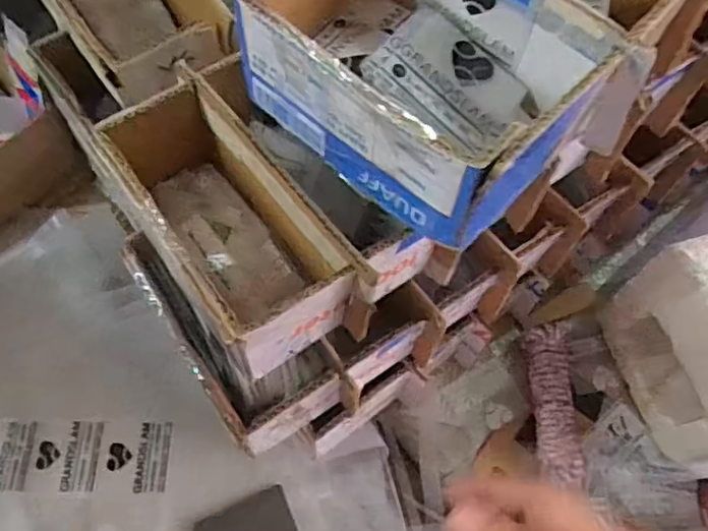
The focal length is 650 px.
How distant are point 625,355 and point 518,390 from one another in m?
0.096

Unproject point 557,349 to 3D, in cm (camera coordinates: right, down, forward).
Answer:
(17.0, 7.0, 54.3)

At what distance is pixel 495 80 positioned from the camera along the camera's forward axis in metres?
0.350

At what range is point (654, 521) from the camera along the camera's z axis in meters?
0.512

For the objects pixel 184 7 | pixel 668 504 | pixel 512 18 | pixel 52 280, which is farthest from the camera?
pixel 52 280

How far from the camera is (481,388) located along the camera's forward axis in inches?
21.63

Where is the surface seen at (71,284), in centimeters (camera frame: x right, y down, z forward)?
(-25.4, 1.7, 58.7)

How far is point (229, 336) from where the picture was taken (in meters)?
0.310

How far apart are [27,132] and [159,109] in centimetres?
28.6

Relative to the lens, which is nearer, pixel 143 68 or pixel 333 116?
pixel 333 116

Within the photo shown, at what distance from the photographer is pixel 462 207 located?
11.48 inches

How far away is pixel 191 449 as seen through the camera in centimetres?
54.5

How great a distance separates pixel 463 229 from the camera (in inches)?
12.08

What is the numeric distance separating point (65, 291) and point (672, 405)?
0.518 metres

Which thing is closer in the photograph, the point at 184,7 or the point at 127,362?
the point at 184,7

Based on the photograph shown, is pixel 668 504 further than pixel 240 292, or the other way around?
pixel 668 504

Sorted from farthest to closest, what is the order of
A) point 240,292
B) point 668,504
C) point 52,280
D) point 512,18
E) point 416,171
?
point 52,280
point 668,504
point 240,292
point 512,18
point 416,171

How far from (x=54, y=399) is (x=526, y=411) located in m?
0.399

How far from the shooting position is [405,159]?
0.294m

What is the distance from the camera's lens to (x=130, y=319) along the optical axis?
0.577 metres

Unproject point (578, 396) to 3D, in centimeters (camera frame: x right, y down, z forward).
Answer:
(19.0, 11.1, 55.2)

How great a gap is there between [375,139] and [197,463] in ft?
1.167

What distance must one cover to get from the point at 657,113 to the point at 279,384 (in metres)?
0.314
